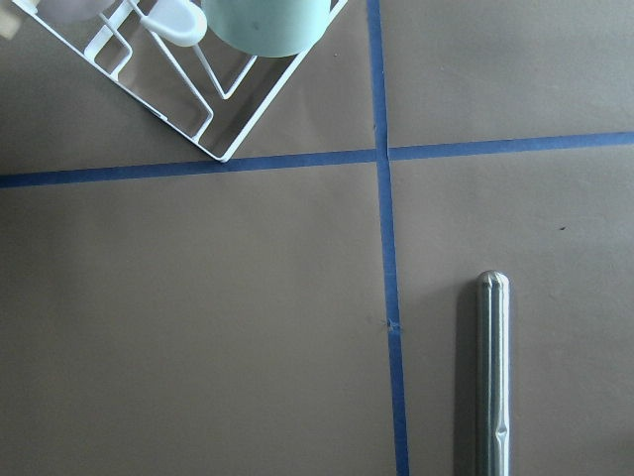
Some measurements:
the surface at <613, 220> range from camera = 14 in.
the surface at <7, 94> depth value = 14 in.
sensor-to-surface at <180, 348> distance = 14 in.
